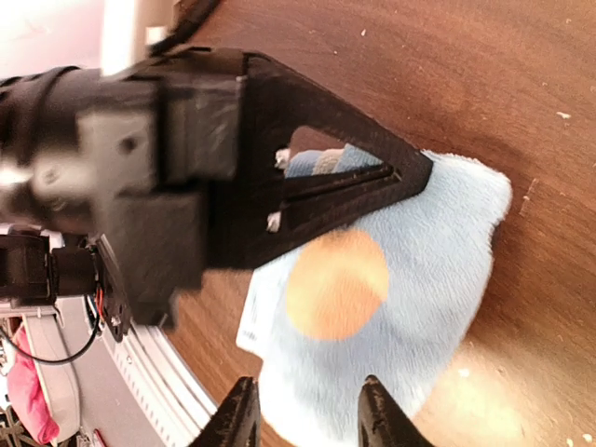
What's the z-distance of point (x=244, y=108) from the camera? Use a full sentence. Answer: In this image, the depth of point (x=244, y=108) is roughly 0.071 m.
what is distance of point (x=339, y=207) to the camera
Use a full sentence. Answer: Point (x=339, y=207) appears at a camera distance of 0.109 m.
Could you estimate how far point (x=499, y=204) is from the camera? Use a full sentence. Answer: From where the picture was taken, point (x=499, y=204) is about 0.100 m away.
